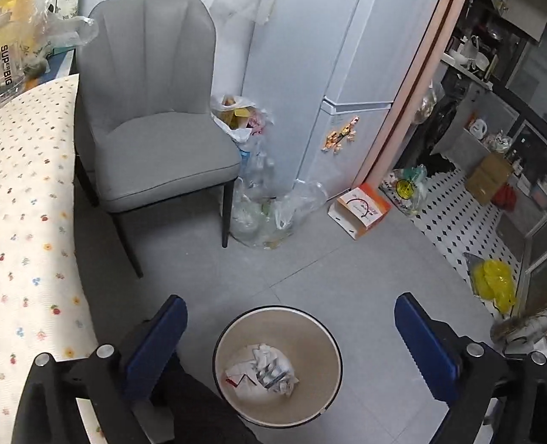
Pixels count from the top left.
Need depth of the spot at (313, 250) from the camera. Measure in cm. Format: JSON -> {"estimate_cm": 114.1}
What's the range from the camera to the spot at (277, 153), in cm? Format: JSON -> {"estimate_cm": 111.9}
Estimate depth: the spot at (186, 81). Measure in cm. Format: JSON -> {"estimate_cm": 78.4}
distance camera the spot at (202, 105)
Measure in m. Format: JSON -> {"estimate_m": 0.851}
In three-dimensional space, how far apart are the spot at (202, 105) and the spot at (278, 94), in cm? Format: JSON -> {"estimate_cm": 31.8}
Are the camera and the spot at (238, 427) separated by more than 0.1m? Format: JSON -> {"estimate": true}
